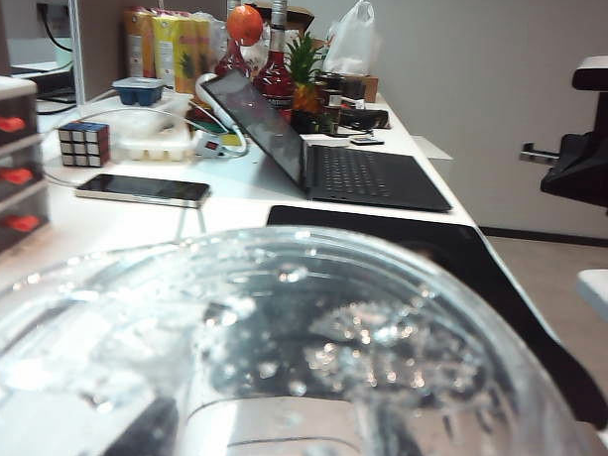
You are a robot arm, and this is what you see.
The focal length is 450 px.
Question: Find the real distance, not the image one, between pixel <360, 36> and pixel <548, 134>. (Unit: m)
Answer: 1.054m

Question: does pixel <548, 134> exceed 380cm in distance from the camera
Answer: No

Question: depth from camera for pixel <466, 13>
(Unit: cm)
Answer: 188.8cm

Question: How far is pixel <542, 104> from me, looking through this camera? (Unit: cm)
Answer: 202.3cm

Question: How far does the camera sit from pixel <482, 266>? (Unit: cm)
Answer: 52.1cm

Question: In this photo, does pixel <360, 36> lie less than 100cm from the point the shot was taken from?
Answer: No

